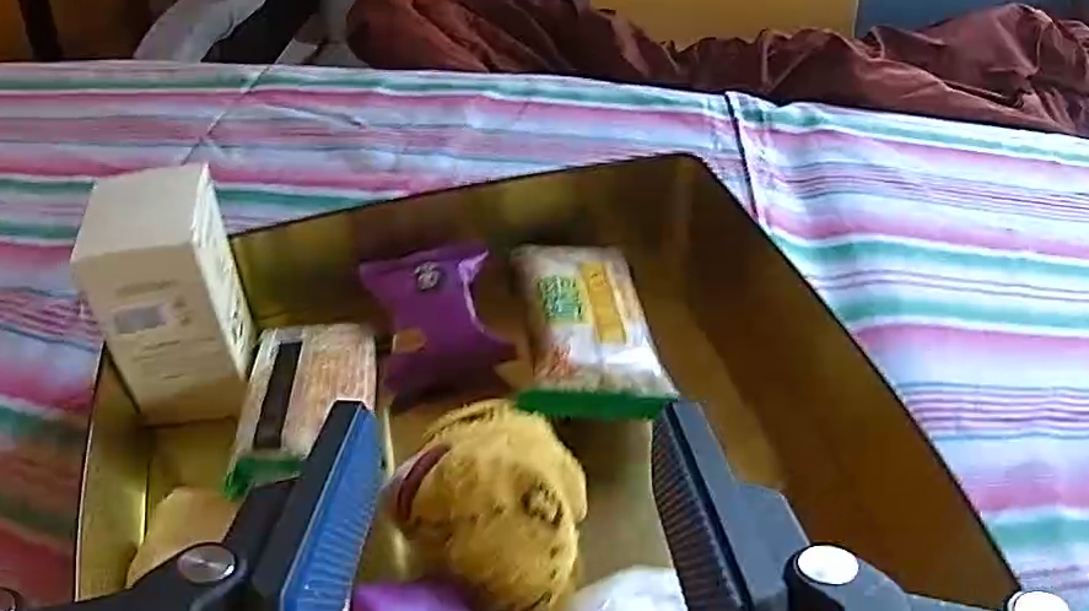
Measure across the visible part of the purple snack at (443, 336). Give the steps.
Real size ≈ 5.8 cm
Endpoints: (422, 252), (455, 383)
Apparent size = √((455 - 422)² + (383 - 252)²) = 135 px
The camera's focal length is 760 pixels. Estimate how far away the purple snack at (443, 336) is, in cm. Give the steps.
Distance from the camera = focal length · real size / apparent size = 760 · 5.8 / 135 = 32.7 cm
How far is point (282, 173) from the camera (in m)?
0.44
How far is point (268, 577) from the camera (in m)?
0.07
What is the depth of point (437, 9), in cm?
60.8
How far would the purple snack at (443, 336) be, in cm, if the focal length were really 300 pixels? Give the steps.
Distance from the camera = focal length · real size / apparent size = 300 · 5.8 / 135 = 12.9 cm
